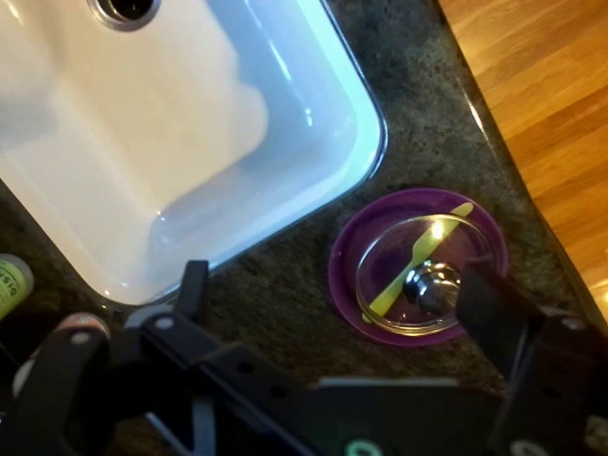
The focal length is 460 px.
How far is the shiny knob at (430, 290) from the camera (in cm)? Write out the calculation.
Physical span ≈ 5.3 cm
Endpoints: (426, 312), (436, 263)
Span in the image = sqrt((436 - 426)^2 + (312 - 263)^2) = 50 px
Depth = focal length * physical span / span in the image = 460 * 5.3 / 50 = 48.8 cm
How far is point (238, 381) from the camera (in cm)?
8.7
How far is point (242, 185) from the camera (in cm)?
71.4
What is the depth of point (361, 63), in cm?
46.1
